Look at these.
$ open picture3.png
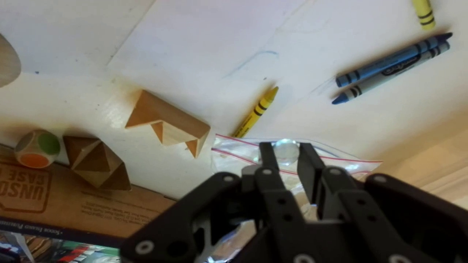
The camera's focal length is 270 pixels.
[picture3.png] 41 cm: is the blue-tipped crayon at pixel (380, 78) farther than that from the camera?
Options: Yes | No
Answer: No
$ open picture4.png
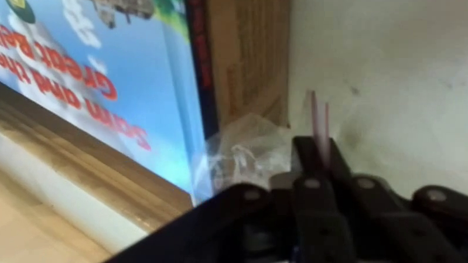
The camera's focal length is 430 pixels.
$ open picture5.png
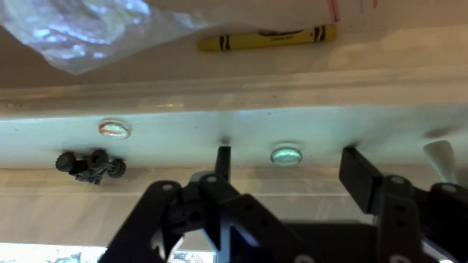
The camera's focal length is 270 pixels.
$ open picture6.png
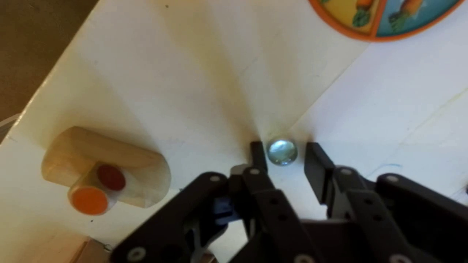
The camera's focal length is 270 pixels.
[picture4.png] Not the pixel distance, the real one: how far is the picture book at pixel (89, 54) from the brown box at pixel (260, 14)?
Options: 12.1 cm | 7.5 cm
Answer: 7.5 cm
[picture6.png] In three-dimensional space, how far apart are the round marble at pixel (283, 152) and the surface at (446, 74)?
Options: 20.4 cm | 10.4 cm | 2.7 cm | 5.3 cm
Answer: 10.4 cm
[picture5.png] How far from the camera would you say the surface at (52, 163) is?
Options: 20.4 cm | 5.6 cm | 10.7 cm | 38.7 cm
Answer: 20.4 cm
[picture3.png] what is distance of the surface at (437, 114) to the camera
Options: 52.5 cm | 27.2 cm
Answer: 27.2 cm
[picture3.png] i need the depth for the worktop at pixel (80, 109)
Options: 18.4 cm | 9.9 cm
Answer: 18.4 cm
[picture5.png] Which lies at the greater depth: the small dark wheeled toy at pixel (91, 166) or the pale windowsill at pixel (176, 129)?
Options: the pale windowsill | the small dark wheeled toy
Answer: the small dark wheeled toy
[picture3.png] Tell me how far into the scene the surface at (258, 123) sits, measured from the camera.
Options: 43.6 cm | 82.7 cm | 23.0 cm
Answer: 23.0 cm
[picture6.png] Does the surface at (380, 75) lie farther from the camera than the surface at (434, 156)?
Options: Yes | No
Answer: No
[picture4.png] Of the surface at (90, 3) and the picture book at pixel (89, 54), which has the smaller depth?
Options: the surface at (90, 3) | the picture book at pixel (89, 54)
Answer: the surface at (90, 3)
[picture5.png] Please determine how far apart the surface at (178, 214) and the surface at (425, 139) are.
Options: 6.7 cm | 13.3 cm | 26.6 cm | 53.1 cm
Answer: 13.3 cm
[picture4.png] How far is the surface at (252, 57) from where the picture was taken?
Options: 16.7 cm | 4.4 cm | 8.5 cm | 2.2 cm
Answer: 16.7 cm
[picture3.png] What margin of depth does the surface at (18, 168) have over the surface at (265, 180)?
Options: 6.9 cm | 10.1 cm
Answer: 6.9 cm
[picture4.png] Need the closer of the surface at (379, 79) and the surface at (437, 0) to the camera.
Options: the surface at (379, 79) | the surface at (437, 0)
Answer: the surface at (437, 0)
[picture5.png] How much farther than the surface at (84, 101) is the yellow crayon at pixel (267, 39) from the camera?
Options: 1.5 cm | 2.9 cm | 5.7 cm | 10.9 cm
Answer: 2.9 cm
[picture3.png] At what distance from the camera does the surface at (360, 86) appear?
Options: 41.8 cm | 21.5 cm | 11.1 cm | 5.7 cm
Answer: 21.5 cm
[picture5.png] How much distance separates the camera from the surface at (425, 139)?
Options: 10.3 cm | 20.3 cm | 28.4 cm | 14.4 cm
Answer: 14.4 cm
